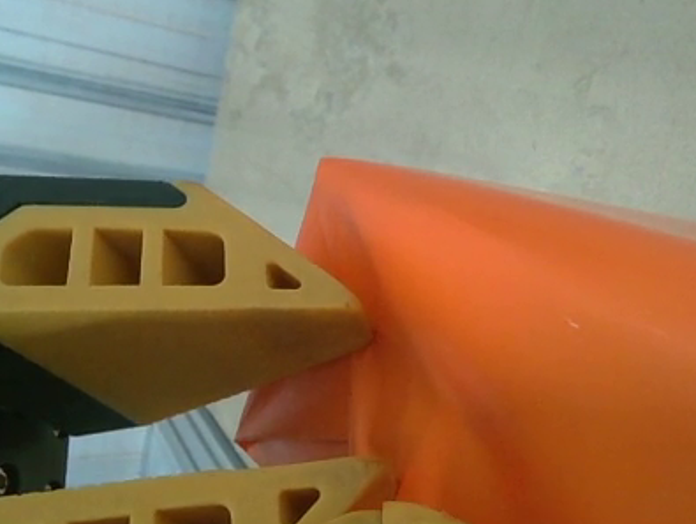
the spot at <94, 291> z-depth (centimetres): 10.8
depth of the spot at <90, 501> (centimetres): 9.0
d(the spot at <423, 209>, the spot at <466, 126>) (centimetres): 23.9
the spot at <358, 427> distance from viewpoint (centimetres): 11.6
